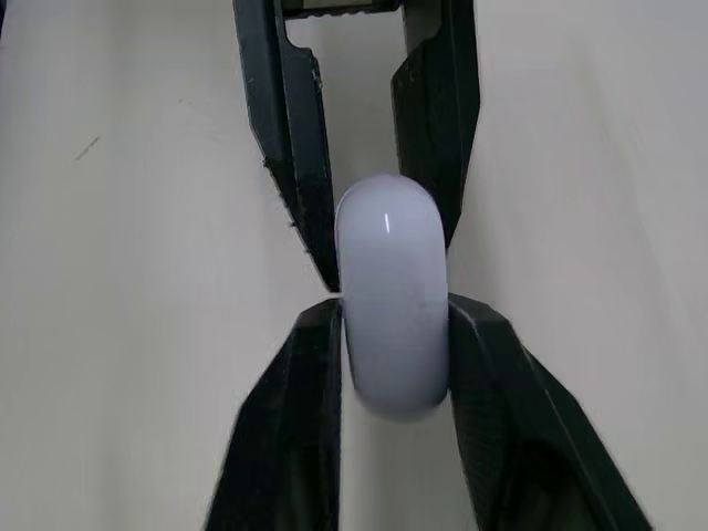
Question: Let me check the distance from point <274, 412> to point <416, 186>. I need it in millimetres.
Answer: 50 mm.

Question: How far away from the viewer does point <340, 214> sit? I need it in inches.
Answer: 3.4 in.

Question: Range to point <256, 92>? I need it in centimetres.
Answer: 8.9 cm.

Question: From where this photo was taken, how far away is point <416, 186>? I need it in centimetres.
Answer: 8.7 cm.

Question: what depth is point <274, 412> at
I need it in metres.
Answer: 0.064 m.

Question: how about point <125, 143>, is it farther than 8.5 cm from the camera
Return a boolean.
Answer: True

